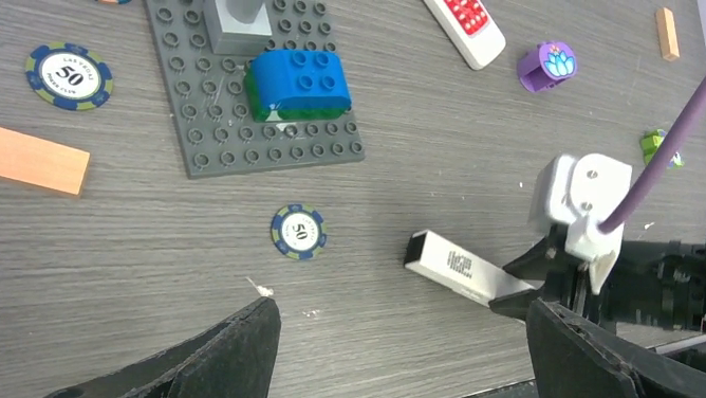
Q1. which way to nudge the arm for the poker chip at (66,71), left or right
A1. Left.

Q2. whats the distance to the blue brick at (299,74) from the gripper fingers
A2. 211 mm.

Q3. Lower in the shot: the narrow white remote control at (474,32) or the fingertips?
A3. The fingertips.

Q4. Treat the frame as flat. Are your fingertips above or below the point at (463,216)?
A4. Below.

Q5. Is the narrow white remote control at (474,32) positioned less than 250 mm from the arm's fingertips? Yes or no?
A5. No.

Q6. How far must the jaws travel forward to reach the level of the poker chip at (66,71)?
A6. 167 mm.

